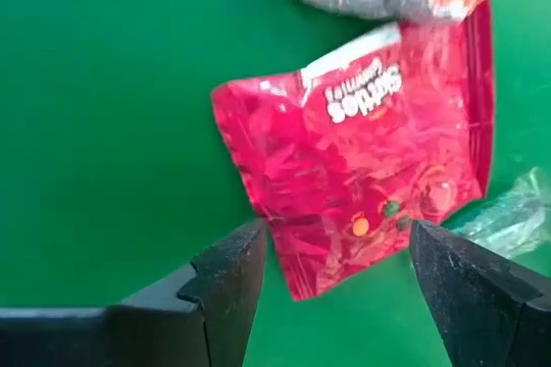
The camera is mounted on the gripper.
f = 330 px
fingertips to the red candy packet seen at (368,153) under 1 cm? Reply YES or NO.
NO
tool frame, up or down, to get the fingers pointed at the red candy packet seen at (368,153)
up
